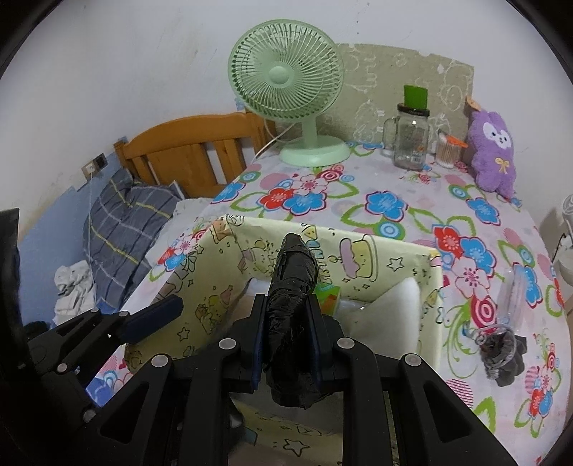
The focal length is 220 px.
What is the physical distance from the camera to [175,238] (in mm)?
472

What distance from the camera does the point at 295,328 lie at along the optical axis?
97 millimetres

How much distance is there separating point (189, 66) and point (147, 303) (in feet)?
2.429

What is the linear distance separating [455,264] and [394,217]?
12.3 centimetres

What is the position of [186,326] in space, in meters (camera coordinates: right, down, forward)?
(-0.084, 0.069, 0.168)

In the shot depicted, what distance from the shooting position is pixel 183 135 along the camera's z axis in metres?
0.699

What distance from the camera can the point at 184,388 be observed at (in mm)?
65

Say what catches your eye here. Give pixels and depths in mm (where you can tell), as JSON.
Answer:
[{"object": "green desk fan", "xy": [286, 75], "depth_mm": 291}, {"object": "black plastic-wrapped roll", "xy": [292, 308], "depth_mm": 102}, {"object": "purple plush", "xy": [494, 150]}]

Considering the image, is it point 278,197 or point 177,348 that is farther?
point 278,197

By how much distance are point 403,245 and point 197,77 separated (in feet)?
2.568

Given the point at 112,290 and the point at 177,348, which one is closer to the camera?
the point at 177,348

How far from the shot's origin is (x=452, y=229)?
27.5 centimetres

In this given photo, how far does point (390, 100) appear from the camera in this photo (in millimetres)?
426

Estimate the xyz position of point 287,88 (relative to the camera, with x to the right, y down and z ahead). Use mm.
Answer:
(5, -272, 312)

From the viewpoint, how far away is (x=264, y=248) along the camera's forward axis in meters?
0.208

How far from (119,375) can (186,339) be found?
15.3cm

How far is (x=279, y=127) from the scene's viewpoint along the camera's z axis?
1.990 ft
